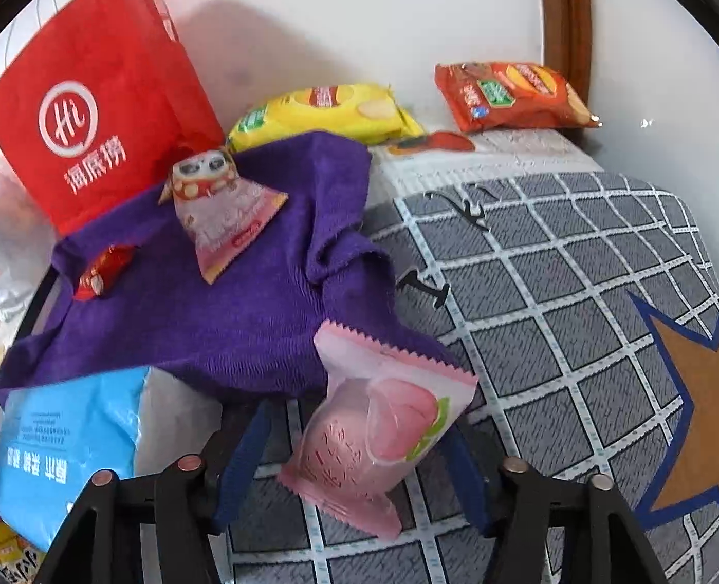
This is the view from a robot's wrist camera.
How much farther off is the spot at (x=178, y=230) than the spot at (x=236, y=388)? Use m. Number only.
0.120
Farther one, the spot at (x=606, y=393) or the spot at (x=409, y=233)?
spot at (x=409, y=233)
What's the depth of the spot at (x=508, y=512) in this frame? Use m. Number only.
0.055
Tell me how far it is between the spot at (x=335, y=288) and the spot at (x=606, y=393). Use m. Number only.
0.131
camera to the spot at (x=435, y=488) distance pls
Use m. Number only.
0.101
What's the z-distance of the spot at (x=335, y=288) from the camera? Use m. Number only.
0.121
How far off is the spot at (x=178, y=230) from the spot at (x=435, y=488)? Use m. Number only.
0.261
